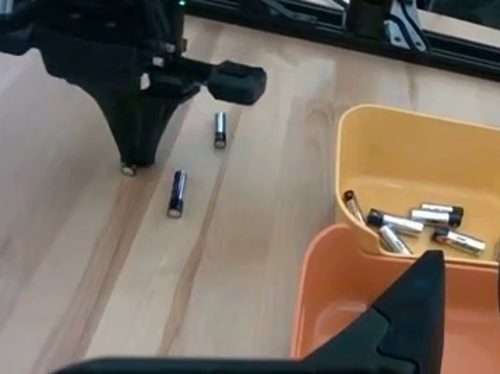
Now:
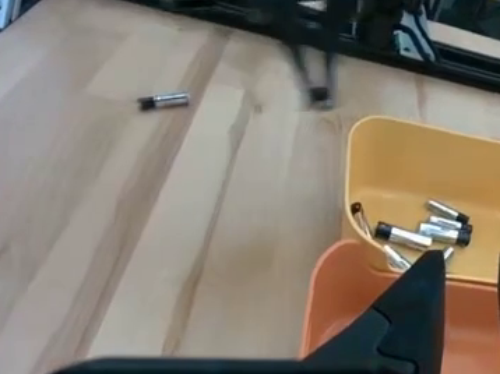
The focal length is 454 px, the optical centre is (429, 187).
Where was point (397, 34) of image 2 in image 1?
[387, 24]
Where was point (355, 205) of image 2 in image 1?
[347, 193]
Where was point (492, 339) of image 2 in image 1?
[488, 319]
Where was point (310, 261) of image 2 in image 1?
[305, 248]
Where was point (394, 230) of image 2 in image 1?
[386, 217]
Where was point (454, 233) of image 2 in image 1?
[446, 217]
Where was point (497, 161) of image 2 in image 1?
[487, 145]
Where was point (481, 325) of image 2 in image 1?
[477, 305]
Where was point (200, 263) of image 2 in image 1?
[197, 251]
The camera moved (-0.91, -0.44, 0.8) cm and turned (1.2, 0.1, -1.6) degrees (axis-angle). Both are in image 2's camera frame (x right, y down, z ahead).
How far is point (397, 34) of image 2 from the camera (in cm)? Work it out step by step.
Same point in image 1: (387, 24)
Lens distortion: small
With the camera's turn undone = (387, 24) rotated by (-1.2, -0.1, 1.6) degrees = (391, 34)
Disparity in x = 391 - 397 = -6 px, too small to triangulate
Estimated depth ≈ 61.3 cm
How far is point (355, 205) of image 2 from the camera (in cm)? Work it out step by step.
Same point in image 1: (347, 193)
Lens distortion: small
With the camera's turn undone = (347, 193) rotated by (-1.2, -0.1, 1.6) degrees = (346, 200)
Disparity in x = 346 - 355 = -9 px, too small to triangulate
Estimated depth ≈ 39.7 cm
